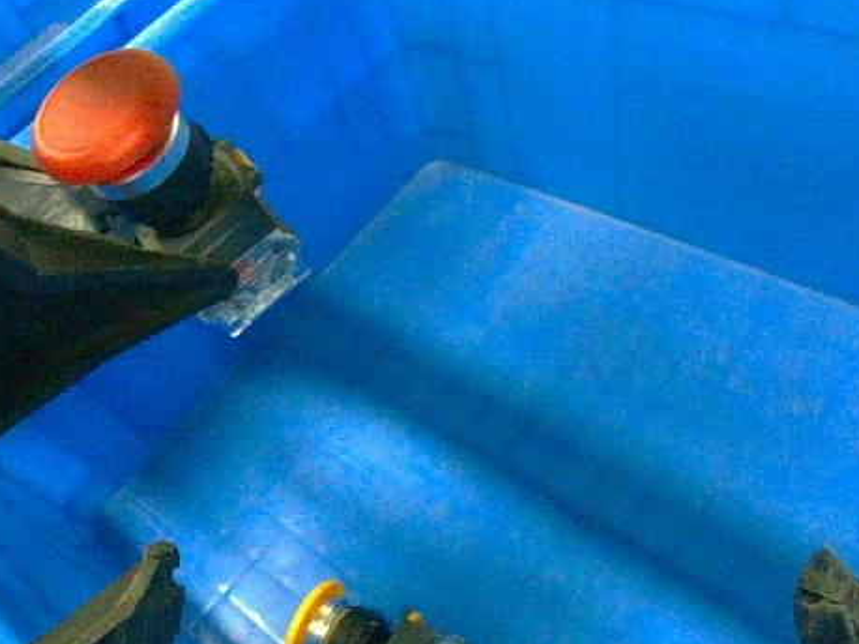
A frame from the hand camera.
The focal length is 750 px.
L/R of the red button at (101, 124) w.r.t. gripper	left
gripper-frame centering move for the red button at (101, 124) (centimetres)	left by 8.1 and up by 4.3
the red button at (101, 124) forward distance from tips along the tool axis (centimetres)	9.9
